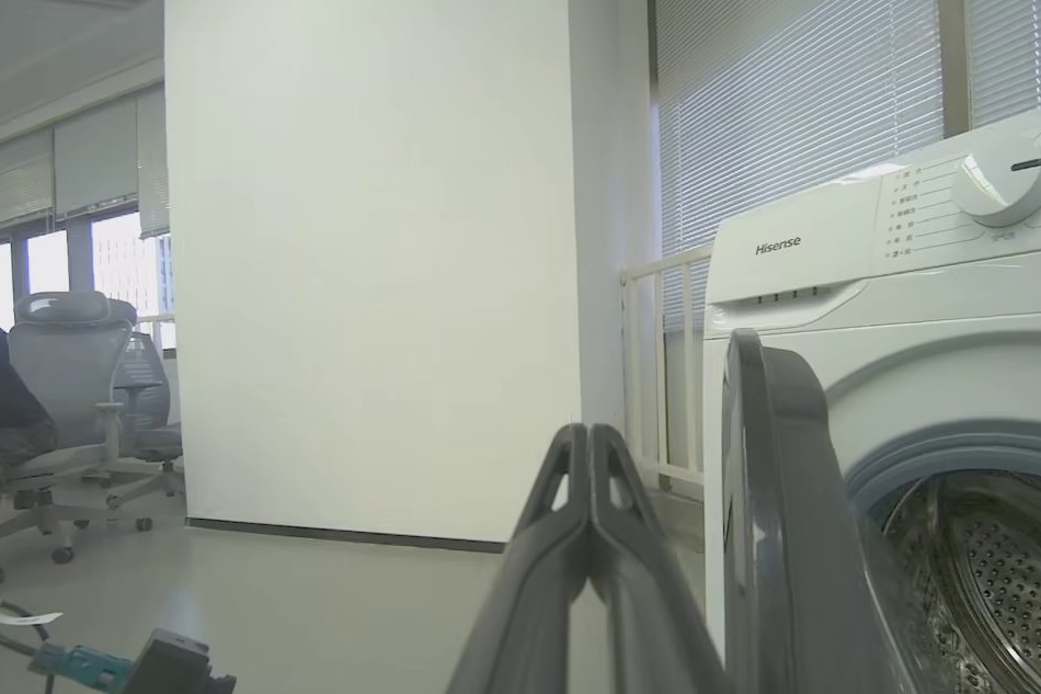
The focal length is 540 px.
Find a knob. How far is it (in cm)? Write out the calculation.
Position in the image: (1007, 172)
Edge pixels: (974, 150), (1035, 211)
Span in the image = √((1035 − 974)² + (211 − 150)²) = 86 px
True span ≈ 5.2 cm
Distance from the camera = focal length × true span / span in the image = 540 × 5.2 / 86 = 32.7 cm
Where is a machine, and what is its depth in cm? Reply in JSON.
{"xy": [1013, 284], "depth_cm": 32.4}
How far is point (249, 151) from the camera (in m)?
1.949
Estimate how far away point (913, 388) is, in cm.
40.1
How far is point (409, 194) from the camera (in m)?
1.762
